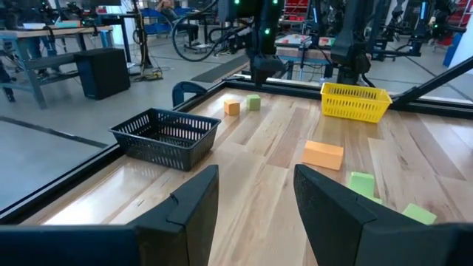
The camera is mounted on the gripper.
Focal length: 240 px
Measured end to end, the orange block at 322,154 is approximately 6.0 cm.
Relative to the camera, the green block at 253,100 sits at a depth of 61.1 cm.
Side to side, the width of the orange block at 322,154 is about 3.7 cm.
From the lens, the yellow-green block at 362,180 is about 32.4 cm away.
